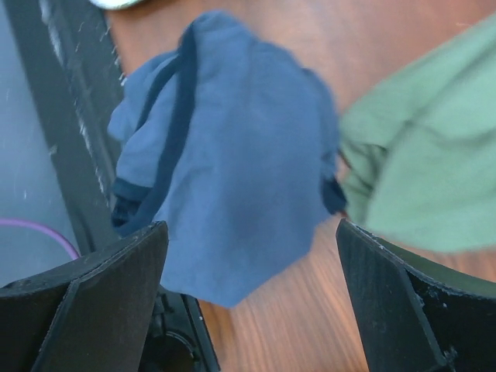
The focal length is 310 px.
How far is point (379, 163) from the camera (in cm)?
26.9
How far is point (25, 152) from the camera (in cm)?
34.7
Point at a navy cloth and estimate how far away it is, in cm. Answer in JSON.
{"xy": [225, 127], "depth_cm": 21.7}
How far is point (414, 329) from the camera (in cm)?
7.8
